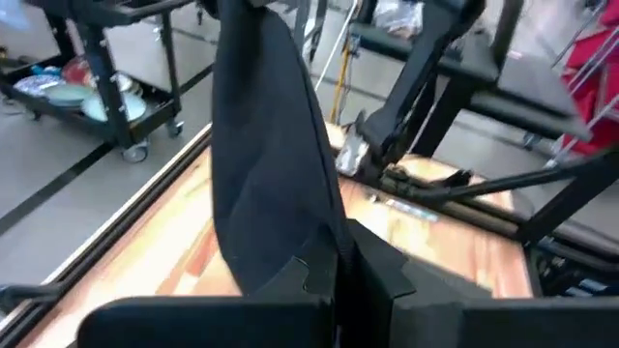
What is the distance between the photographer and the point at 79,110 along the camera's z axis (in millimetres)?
1547

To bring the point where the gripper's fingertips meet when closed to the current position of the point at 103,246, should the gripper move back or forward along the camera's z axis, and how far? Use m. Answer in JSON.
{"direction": "forward", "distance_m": 0.374}

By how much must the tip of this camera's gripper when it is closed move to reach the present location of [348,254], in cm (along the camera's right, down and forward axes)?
(0.0, 0.2, -2.4)

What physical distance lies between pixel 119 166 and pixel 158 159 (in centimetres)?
19.1

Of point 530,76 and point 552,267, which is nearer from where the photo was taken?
point 552,267

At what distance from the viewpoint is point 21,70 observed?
1672mm

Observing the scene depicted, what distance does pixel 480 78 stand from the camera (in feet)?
2.92

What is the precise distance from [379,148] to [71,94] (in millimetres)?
1659

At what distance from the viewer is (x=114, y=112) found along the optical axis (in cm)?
138.4

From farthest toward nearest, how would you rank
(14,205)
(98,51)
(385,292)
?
(14,205)
(98,51)
(385,292)

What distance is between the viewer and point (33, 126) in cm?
172.3

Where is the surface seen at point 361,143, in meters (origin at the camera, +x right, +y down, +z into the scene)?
(0.111, -0.076, 0.711)

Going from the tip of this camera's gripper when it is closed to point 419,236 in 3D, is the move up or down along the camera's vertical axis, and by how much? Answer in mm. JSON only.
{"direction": "down", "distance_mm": 102}

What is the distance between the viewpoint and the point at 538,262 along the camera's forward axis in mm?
677

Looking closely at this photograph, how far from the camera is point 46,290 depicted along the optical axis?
41.0 cm

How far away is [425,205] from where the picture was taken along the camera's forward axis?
2.282 feet

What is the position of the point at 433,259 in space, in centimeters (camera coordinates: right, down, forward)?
(23.6, 16.0, 60.6)

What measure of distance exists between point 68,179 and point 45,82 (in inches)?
21.19

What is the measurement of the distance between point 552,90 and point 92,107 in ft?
6.23

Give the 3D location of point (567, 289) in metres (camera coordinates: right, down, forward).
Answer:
(0.579, 0.255, 0.703)

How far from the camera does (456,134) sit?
240.4 cm

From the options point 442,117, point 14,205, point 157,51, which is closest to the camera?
point 442,117

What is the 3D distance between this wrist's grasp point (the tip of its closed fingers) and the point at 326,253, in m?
0.03

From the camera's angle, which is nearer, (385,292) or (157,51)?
(385,292)

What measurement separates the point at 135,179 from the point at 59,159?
0.41 metres

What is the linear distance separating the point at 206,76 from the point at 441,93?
6.250 feet
